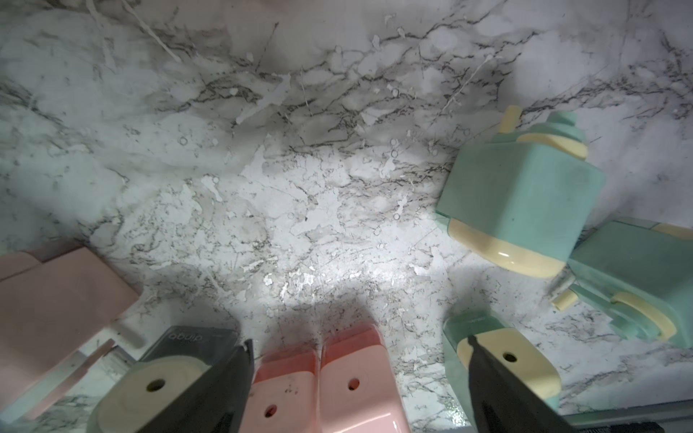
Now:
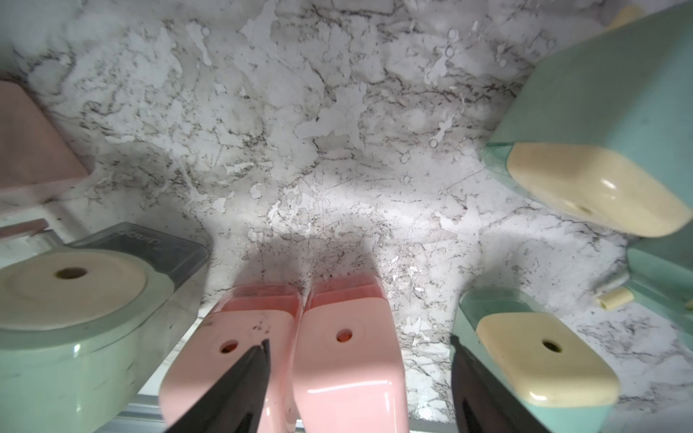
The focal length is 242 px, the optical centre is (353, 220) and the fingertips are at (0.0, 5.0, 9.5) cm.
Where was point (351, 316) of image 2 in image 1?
[356, 366]
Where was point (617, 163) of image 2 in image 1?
[504, 245]
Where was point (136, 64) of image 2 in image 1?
[168, 212]
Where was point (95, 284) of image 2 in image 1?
[173, 389]
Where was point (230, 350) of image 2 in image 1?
[272, 414]
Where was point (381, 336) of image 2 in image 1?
[381, 379]
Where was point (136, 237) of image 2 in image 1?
[184, 338]
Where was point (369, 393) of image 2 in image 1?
[379, 424]
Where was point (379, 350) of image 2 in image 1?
[381, 390]
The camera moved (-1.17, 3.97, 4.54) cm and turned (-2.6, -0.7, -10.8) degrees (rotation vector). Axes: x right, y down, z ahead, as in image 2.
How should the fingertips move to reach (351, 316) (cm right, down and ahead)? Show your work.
Same point in image 1: (356, 366)
Lens distortion: small, but non-square pixels can throw off triangulation
Estimated depth ≈ 13.1 cm
Right of the camera ≈ -0.1 cm
Down from the camera ≈ 4.9 cm
Offset = (right, down, depth) - fingertips = (-0.1, 4.9, 13.1) - (0.0, 5.0, 9.5) = (-0.1, -0.1, 3.6) cm
Is that point where the fingertips would close? no
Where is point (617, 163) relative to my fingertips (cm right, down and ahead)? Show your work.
Same point in image 1: (504, 245)
Lens distortion: small
Without the rotation = (504, 245) rotated by (2.6, 0.7, 10.8) degrees = (501, 262)
Parallax in x = 501 - 617 = -116 px
Pixels from centre = 501 - 353 = 148 px
Depth = (focal length · move right - pixels from centre · move ahead) / parallax = (242 · (-1.17) - 148 · 4.54) / (-116) = (-283.14 - 671.92) / (-116) = -955.06 / (-116) = 8.2 cm
Right of the camera = (x - centre x) · depth / focal length = (617 - 353) · 8.2 / 242 = 8.9 cm
Down from the camera = (y - centre y) · depth / focal length = (163 - 220) · 8.2 / 242 = -1.9 cm
Offset = (right, down, depth) - fingertips = (8.9, -1.9, 8.2) - (0.0, 5.0, 9.5) = (8.9, -6.9, -1.3) cm
Is that point where the fingertips would close? no
